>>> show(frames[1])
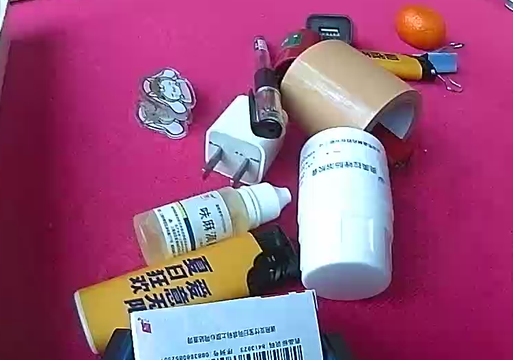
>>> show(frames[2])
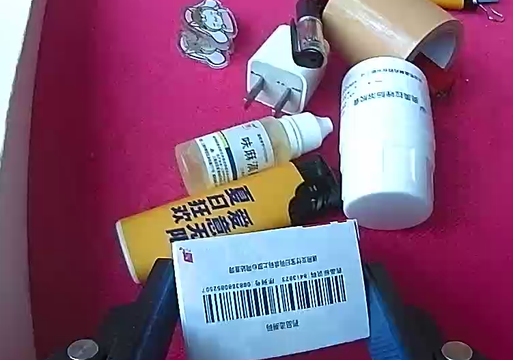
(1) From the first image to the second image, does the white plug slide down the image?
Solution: no
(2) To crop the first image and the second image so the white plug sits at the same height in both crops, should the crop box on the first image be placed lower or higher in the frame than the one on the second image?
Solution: lower
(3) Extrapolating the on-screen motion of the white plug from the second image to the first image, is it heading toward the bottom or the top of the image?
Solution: the bottom
